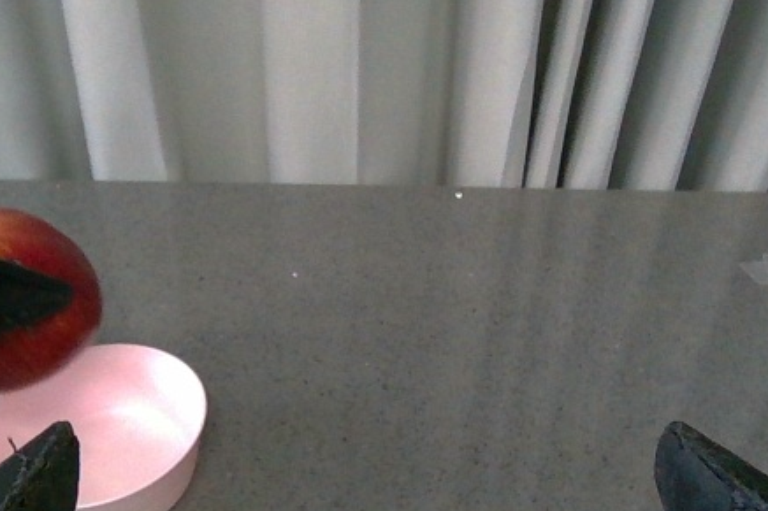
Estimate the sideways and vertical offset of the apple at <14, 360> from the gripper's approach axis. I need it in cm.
14.7 left, then 12.4 down
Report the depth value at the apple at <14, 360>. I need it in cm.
32.6
